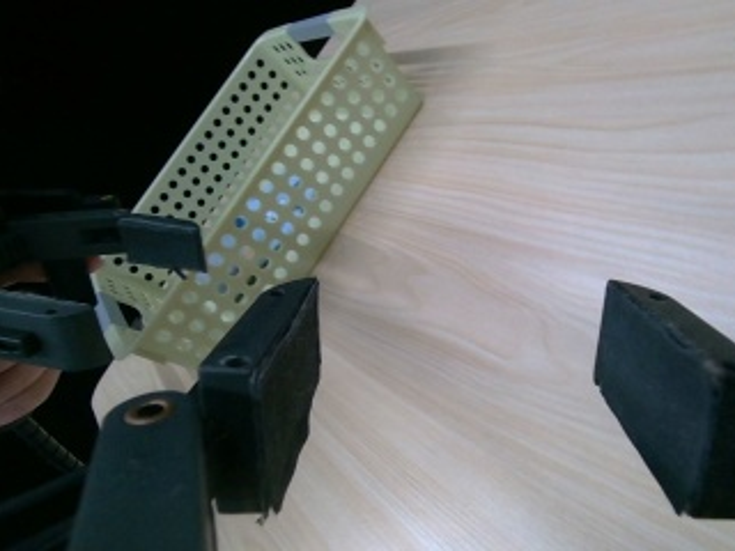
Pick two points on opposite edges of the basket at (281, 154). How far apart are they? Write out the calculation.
Physical span: about 27.1 cm
Opposite edges: (139, 355), (373, 31)
Span in pixels = sqrt((373 - 139)^2 + (355 - 31)^2) = 400 px
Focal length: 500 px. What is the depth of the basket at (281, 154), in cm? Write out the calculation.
Distance = focal length * physical span / span in pixels = 500 * 27.1 / 400 = 33.9 cm
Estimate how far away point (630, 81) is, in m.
0.275
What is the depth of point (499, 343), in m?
0.246
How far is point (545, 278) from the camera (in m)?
0.247
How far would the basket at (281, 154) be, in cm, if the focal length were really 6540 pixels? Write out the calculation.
Distance = focal length * physical span / span in pixels = 6540 * 27.1 / 400 = 443.1 cm
